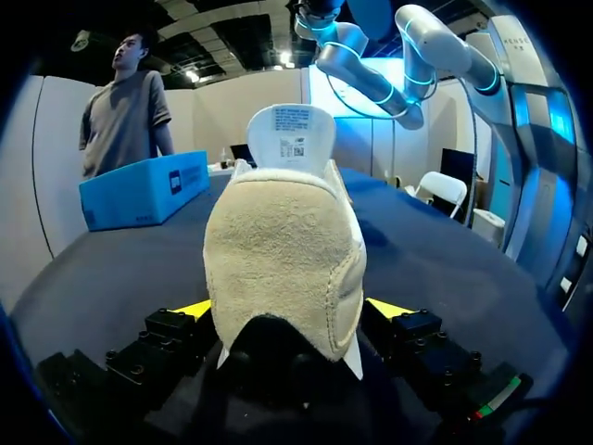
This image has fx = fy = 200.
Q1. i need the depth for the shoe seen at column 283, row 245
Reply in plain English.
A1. Somewhere near 6.5 cm.

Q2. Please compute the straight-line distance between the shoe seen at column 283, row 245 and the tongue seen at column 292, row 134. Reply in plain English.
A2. I'd say 13.4 cm.

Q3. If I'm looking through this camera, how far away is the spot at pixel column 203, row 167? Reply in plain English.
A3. About 59.6 cm.

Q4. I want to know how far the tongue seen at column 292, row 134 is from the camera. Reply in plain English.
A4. About 16.5 cm.

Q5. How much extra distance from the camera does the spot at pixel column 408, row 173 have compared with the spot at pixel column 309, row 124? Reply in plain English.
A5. Approximately 192.4 cm.

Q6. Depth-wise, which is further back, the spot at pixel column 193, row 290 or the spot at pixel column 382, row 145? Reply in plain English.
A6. I think the spot at pixel column 382, row 145.

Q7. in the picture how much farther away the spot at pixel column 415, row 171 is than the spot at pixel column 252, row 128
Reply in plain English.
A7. 189.8 cm farther.

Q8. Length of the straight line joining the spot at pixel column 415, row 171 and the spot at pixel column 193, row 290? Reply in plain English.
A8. Roughly 259.4 cm in a straight line.

